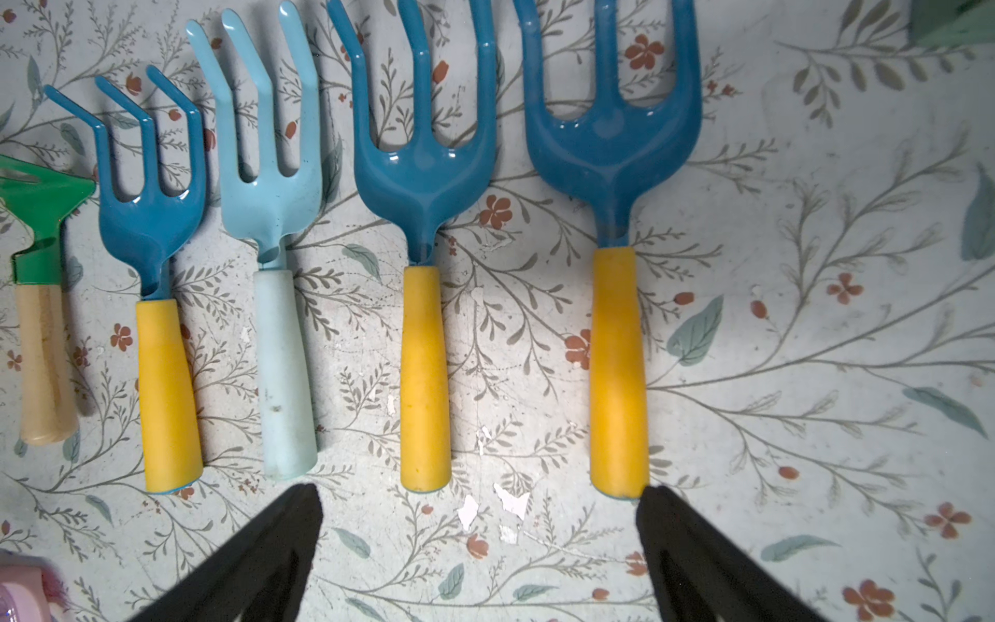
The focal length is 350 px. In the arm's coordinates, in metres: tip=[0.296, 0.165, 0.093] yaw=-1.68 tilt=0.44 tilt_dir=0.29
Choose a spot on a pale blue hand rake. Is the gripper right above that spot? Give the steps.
Pale blue hand rake: at (271, 206)
Going straight down, the gripper lands at: (516, 399)
Error right in the picture ≈ -0.132 m
Error up in the picture ≈ 0.095 m
Picture right, in the arm's axes = (cos(yaw), sin(yaw)) = (cos(-1.68), sin(-1.68)) = (-0.109, -0.994)
Picture up, in the arm's axes = (-sin(yaw), cos(yaw)) = (0.994, -0.109)
Move = error right · picture right + error up · picture up = -0.132 · (-0.109, -0.994) + 0.095 · (0.994, -0.109) = (0.109, 0.121) m
New position = tip + move = (0.296, 0.165) + (0.109, 0.121) = (0.405, 0.286) m
Distance to move = √(0.109² + 0.121²) = 0.163 m
Lined up (within 0.02 m)? 0.163 ≥ 0.02, so no
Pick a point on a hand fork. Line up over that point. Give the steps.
Hand fork: at (602, 156)
Going straight down, the gripper lands at: (516, 399)
Error right in the picture ≈ 0.038 m
Error up in the picture ≈ 0.109 m
Picture right, in the arm's axes = (cos(yaw), sin(yaw)) = (cos(-1.68), sin(-1.68)) = (-0.109, -0.994)
Picture up, in the arm's axes = (-sin(yaw), cos(yaw)) = (0.994, -0.109)
Move = error right · picture right + error up · picture up = 0.038 · (-0.109, -0.994) + 0.109 · (0.994, -0.109) = (0.104, -0.050) m
New position = tip + move = (0.296, 0.165) + (0.104, -0.050) = (0.400, 0.115) m
Distance to move = √(0.104² + (-0.050)²) = 0.115 m
Lined up to begin with (within 0.02 m)? 0.115 ≥ 0.02, so no
